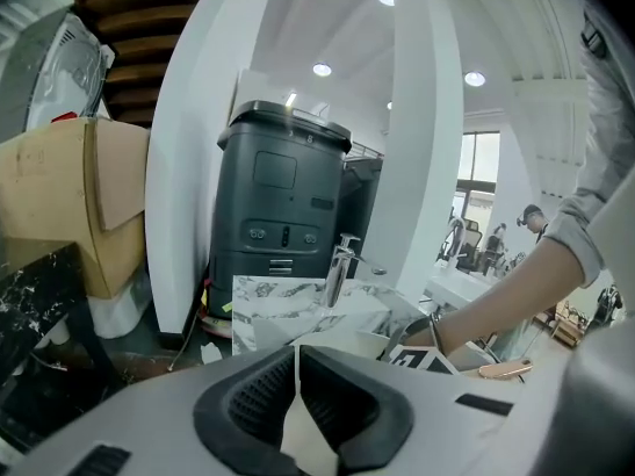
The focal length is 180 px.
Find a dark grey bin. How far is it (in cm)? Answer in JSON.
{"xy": [280, 199], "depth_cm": 68.4}
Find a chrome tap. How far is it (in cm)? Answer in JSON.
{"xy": [341, 267], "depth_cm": 38.9}
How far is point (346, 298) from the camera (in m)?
0.474
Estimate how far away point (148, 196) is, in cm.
45.5
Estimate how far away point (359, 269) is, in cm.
83.6
